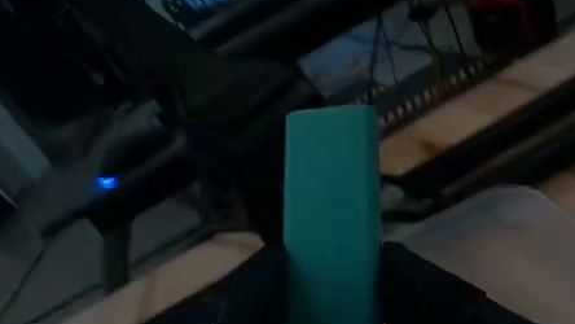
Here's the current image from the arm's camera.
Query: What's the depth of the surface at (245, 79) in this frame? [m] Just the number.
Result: 0.252
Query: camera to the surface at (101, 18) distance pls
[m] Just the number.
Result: 0.289
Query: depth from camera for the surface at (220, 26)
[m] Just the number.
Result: 0.624
